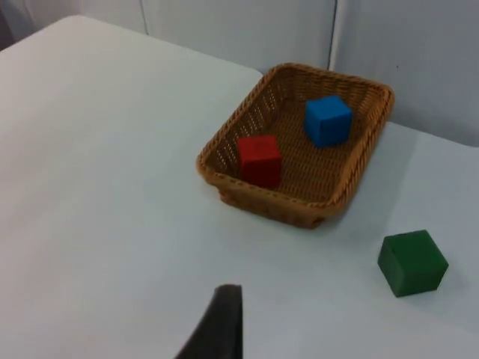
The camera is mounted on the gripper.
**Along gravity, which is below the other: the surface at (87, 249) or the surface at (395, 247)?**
The surface at (87, 249)

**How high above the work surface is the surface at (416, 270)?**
~4.8 centimetres

